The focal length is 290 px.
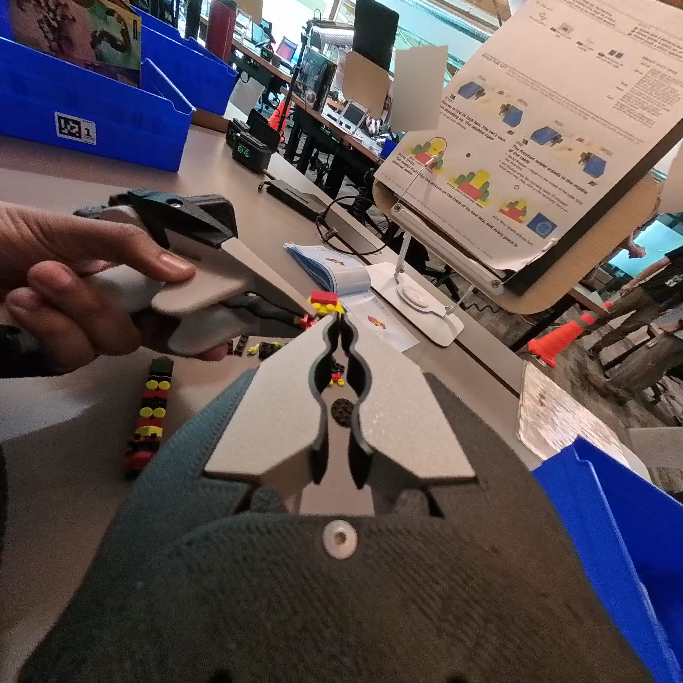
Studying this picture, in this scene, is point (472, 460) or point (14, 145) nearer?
point (472, 460)

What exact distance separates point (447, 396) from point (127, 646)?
0.081m

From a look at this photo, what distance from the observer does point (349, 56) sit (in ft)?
5.460

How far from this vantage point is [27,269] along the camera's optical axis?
135mm

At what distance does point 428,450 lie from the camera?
6.9 cm

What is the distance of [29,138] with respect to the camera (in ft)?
1.205

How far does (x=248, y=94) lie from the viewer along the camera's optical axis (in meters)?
2.858

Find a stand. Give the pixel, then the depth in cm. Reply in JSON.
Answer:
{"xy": [536, 148], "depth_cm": 40.5}

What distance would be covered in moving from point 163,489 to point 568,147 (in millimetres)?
568

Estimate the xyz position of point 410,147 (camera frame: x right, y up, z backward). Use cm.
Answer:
(11.0, 30.8, -45.5)

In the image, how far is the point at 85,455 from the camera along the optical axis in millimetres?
184

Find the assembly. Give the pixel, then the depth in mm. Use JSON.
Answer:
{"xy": [324, 301], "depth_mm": 169}

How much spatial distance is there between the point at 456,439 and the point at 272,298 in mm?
121

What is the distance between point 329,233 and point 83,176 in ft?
1.224

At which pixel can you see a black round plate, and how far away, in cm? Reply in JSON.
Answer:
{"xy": [342, 412], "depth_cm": 30.2}

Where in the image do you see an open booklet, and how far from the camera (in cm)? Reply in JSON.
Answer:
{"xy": [332, 269], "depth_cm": 45.1}

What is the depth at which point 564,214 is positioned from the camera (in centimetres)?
39.2

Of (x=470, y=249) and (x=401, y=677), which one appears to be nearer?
(x=401, y=677)

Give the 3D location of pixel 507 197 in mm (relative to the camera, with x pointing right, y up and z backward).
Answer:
(239, 206, -412)

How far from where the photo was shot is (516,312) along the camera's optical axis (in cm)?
41.9

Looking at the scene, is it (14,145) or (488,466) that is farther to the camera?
(14,145)
